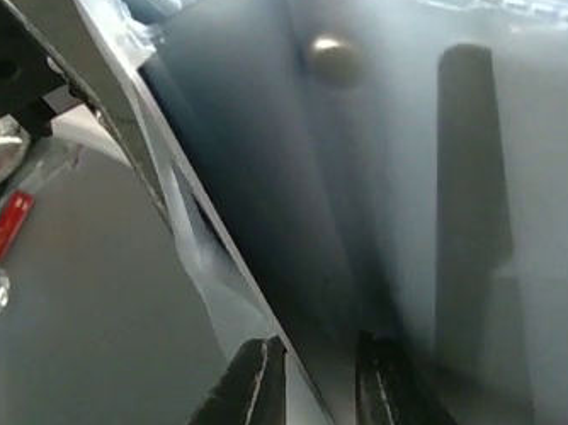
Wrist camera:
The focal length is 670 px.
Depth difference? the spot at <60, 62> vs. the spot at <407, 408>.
About 5.6 centimeters further away.
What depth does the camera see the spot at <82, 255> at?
Around 75.0 centimeters.
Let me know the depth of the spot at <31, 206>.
85.3 centimeters.
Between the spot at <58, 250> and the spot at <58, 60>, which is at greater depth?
Probably the spot at <58, 250>.
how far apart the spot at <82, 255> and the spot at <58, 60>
Just about 65.1 centimeters.
